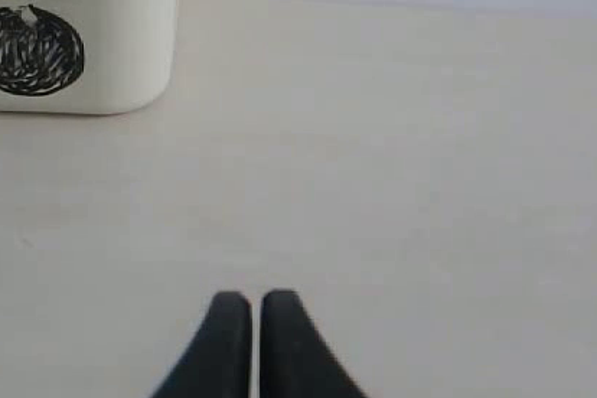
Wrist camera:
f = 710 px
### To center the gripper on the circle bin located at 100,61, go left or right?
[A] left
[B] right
A

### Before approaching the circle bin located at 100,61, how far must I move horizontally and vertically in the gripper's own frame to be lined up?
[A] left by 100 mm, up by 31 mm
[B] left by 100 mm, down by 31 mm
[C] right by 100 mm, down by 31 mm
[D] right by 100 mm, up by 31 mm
B

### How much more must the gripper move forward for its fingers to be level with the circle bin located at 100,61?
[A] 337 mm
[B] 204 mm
A

